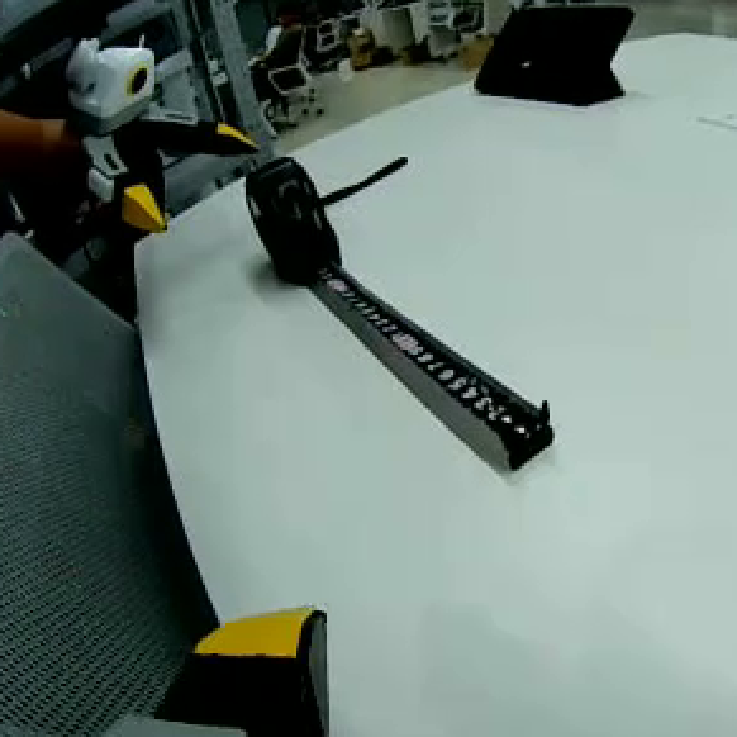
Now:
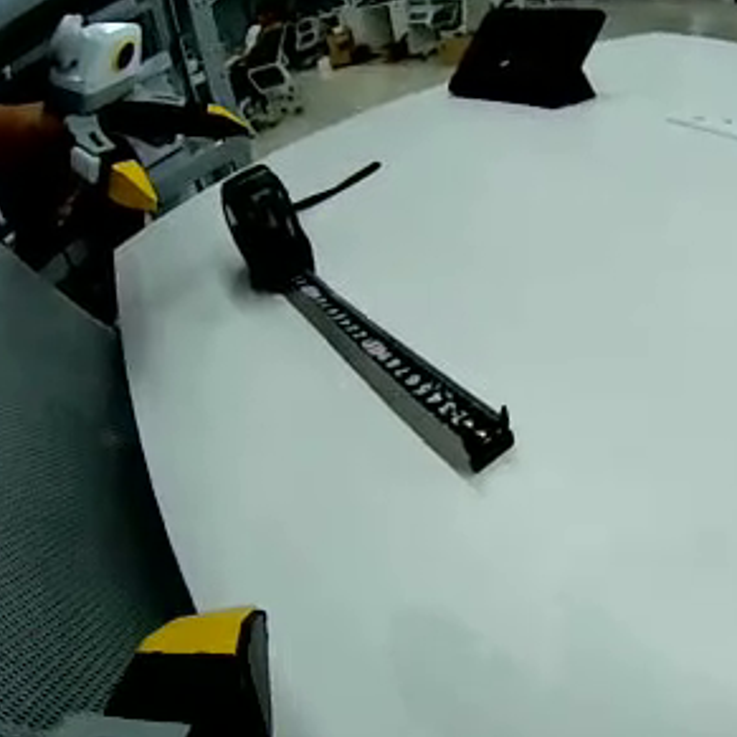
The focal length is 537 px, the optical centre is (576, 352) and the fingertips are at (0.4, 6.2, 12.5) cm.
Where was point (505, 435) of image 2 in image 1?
[545, 431]
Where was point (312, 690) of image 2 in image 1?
[346, 692]
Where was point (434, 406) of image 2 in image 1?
[470, 401]
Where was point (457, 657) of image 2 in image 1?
[492, 659]
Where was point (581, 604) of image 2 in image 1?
[621, 605]
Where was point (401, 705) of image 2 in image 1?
[435, 708]
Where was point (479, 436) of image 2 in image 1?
[518, 433]
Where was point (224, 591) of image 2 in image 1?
[247, 589]
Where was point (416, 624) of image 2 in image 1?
[449, 624]
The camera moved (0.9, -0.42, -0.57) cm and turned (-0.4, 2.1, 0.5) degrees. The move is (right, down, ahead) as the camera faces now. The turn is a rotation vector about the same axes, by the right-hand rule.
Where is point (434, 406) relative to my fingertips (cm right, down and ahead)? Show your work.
In image 1: (470, 401)
Lens distortion: too large to triangulate
Estimated depth ~ 25.0 cm
Right of the camera ~ -6.8 cm
Down from the camera ~ 2.6 cm
Offset = (right, down, depth) - fingertips = (-6.8, 2.6, 25.0) - (0.4, 6.2, 12.5) = (-7.2, -3.6, 12.5) cm
Between the fingers? no
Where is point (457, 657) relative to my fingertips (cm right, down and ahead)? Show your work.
In image 1: (492, 659)
Lens distortion: too large to triangulate
Estimated depth ~ 16.9 cm
Right of the camera ~ -4.3 cm
Down from the camera ~ 11.0 cm
Offset = (right, down, depth) - fingertips = (-4.3, 11.0, 16.9) - (0.4, 6.2, 12.5) = (-4.7, 4.8, 4.4) cm
Between the fingers? no
